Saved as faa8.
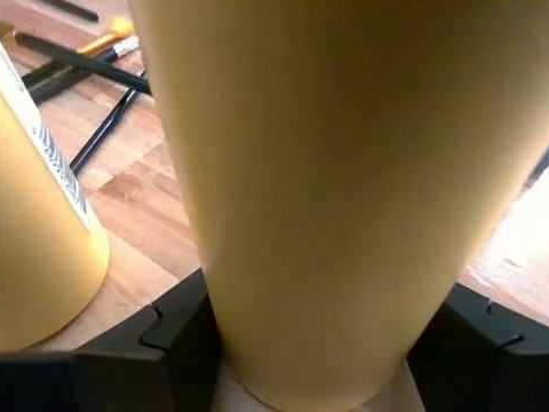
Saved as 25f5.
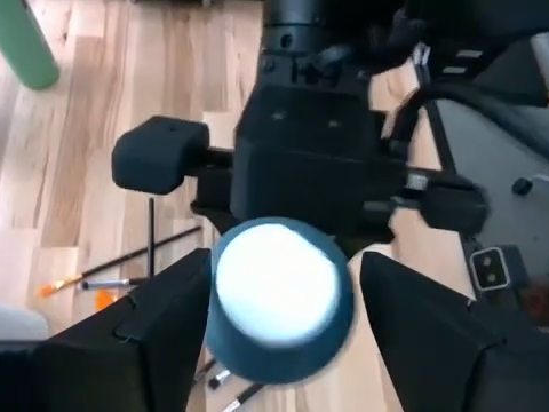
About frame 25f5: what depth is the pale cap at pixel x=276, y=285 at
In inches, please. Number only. 3
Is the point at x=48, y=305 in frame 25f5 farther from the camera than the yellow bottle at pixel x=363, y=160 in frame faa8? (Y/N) Y
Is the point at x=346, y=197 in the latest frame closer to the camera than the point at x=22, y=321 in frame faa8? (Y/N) N
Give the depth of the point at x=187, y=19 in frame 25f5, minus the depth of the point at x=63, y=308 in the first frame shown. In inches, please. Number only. 17
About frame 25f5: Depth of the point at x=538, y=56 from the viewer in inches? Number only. 76
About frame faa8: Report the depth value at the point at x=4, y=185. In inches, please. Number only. 3
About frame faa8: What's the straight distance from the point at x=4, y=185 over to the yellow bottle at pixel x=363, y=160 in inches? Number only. 3
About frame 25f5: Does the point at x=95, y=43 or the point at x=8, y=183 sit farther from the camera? point at x=95, y=43
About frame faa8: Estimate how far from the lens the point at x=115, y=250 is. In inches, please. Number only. 5
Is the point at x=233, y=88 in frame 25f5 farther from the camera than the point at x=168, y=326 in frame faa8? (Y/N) Y
